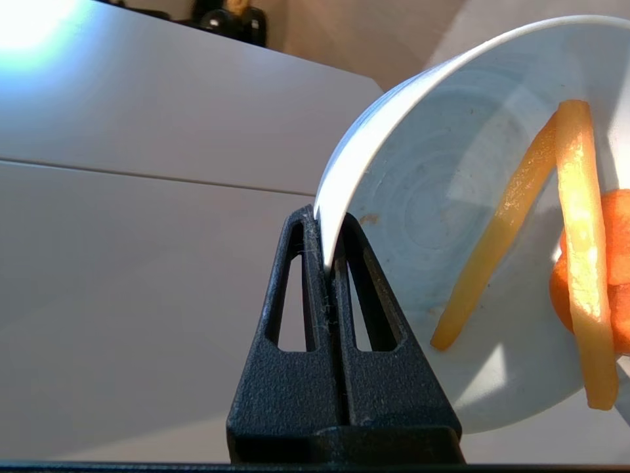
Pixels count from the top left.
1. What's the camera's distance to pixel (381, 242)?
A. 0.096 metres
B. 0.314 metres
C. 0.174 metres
C
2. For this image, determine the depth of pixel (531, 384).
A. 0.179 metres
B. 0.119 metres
A
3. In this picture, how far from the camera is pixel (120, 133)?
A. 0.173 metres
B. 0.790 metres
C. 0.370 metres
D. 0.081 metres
C
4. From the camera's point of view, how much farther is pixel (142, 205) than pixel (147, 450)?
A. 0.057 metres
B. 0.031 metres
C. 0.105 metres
C
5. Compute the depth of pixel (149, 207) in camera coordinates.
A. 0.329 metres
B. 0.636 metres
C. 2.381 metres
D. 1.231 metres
A
